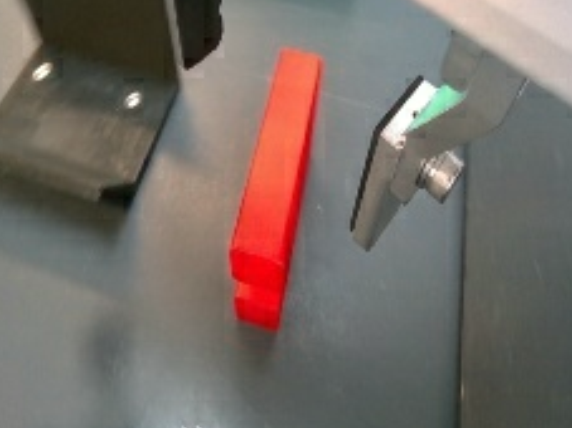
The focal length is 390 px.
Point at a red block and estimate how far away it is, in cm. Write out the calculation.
Location: (268, 220)
Edge pixels: (248, 180), (300, 190)
Apparent size = √((300 - 248)² + (190 - 180)²) = 53 px
Real size ≈ 2.5 cm
Distance from the camera = focal length × real size / apparent size = 390 × 2.5 / 53 = 18.4 cm
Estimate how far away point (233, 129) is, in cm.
28.1
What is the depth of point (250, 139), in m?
0.28
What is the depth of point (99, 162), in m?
0.26
